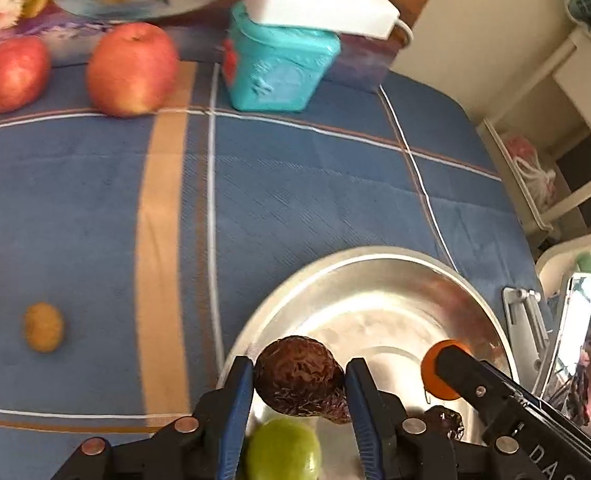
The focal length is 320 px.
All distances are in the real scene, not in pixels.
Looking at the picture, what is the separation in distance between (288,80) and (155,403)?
24.9 cm

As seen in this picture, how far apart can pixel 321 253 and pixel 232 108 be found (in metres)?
0.152

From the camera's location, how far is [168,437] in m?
0.066

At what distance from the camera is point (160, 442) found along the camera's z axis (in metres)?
0.064

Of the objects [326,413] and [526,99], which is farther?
[526,99]

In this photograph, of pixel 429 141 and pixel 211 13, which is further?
pixel 429 141

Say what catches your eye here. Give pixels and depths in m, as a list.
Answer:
- teal box [278,68]: 0.224 m
- green fruit [285,463]: 0.124 m
- small brown fruit [44,327]: 0.122 m
- wrinkled dark brown fruit [298,378]: 0.112 m
- steel bowl [373,275]: 0.200 m

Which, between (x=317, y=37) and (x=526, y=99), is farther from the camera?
(x=526, y=99)

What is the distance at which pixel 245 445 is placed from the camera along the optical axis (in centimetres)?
13.4

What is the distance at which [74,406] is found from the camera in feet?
0.408

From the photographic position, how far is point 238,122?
247 millimetres

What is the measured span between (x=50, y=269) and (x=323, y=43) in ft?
0.806

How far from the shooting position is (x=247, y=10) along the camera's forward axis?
0.629ft

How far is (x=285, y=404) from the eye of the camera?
0.369 feet

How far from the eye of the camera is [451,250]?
0.884 ft

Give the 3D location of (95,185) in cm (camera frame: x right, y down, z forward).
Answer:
(-13.2, -4.0, 18.0)

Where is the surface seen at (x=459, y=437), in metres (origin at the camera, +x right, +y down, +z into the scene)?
(0.110, 0.127, 0.160)

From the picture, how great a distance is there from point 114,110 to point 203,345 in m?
0.186
